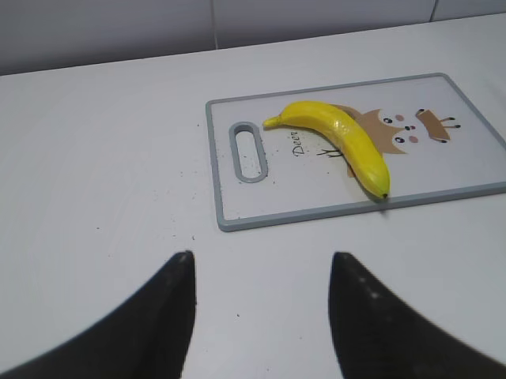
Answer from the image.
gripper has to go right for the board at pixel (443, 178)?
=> yes
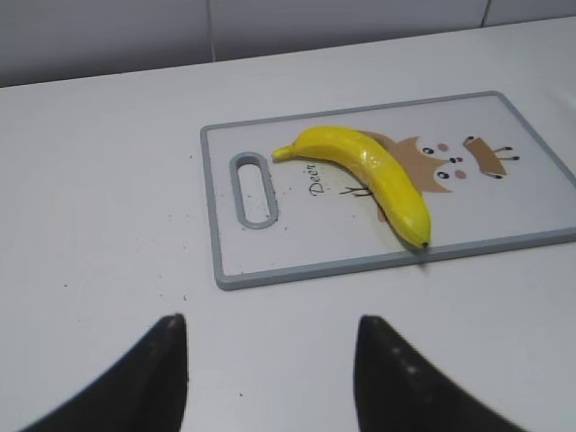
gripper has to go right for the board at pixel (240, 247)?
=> no
